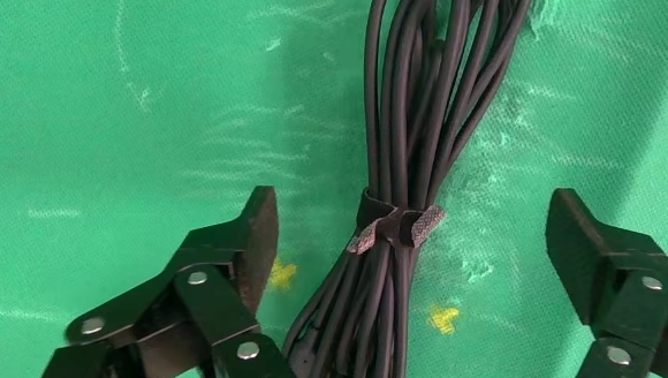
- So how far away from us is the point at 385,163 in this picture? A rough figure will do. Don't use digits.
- sixteen centimetres
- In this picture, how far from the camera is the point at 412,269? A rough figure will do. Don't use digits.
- seventeen centimetres
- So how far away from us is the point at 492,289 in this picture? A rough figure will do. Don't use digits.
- eighteen centimetres
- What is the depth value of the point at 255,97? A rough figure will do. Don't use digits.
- seventeen centimetres
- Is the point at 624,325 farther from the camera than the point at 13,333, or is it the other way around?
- the point at 13,333
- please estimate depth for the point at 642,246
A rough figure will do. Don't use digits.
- twelve centimetres
